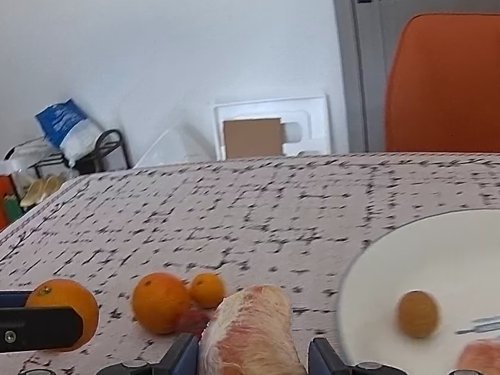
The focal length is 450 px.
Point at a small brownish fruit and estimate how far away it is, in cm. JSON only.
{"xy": [418, 314], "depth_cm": 23.4}
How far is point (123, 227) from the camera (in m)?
0.444
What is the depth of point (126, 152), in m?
1.994
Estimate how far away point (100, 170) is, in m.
1.829
